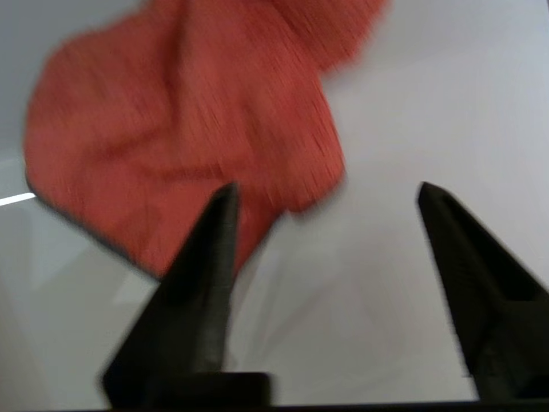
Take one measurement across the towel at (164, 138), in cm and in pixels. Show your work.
Physical size ~ 13.4 cm
Edge pixels: (24, 138), (338, 138)
Size in the image = 338 - 24 = 314 px
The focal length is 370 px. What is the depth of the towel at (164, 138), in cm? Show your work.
Distance from the camera = focal length * physical size / size in the image = 370 * 13.4 / 314 = 15.8 cm
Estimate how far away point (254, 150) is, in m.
0.16
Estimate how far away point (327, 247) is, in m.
0.21
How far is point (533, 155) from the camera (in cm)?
24.4
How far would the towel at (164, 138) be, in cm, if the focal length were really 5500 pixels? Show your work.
Distance from the camera = focal length * physical size / size in the image = 5500 * 13.4 / 314 = 234.7 cm
